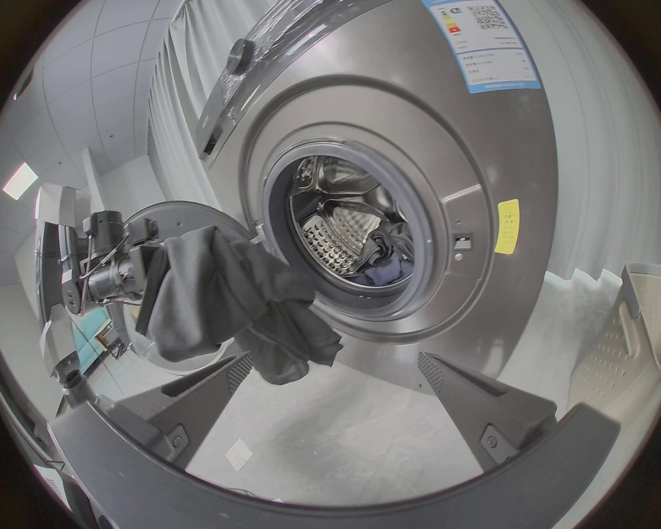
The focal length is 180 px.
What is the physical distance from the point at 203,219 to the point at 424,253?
1.341ft

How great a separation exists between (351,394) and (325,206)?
63.7 centimetres

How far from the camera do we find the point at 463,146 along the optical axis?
0.112m

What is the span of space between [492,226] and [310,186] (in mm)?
540

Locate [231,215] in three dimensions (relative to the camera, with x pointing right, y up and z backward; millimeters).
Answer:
(-262, 131, -427)

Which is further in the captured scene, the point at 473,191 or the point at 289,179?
the point at 289,179

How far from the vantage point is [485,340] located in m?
0.197

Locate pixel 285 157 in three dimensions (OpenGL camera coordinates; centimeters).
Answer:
(-6.4, 15.3, -22.7)

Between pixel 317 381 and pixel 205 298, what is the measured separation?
57.8 centimetres

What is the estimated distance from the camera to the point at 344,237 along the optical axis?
0.622 m

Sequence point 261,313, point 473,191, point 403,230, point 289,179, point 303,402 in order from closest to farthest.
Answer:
point 473,191 < point 261,313 < point 289,179 < point 403,230 < point 303,402

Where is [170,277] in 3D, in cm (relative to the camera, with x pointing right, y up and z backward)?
(-16.1, -1.3, -14.1)

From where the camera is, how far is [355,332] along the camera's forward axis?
1.301 feet

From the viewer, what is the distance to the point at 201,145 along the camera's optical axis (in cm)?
31.3

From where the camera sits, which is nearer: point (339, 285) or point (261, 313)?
point (261, 313)

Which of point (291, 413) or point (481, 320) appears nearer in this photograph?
point (481, 320)

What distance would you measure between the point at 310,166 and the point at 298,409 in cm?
80.1

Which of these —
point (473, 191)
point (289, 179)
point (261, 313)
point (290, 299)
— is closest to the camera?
point (473, 191)

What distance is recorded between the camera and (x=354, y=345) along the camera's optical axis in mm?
437

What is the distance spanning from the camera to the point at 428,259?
19.6 cm

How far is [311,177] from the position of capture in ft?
1.811

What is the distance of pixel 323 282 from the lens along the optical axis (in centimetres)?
43.5

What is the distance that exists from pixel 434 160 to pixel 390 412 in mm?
576
